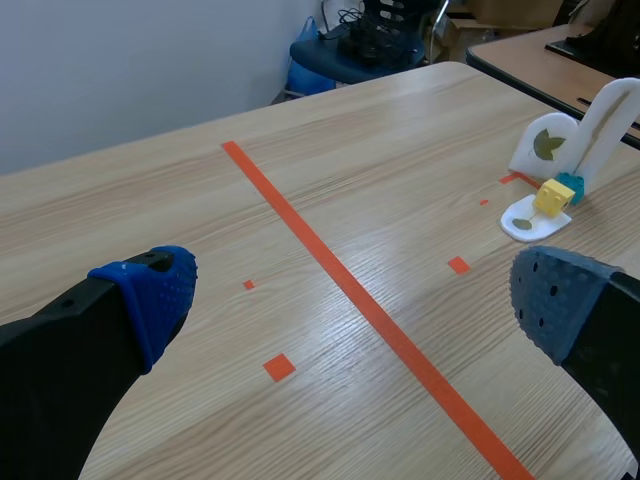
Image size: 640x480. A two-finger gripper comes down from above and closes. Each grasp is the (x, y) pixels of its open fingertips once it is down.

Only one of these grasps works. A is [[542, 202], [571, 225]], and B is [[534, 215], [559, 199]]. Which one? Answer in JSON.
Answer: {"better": "B", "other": "finger_hits_object"}

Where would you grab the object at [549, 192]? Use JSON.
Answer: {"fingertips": [[515, 193], [577, 226]]}

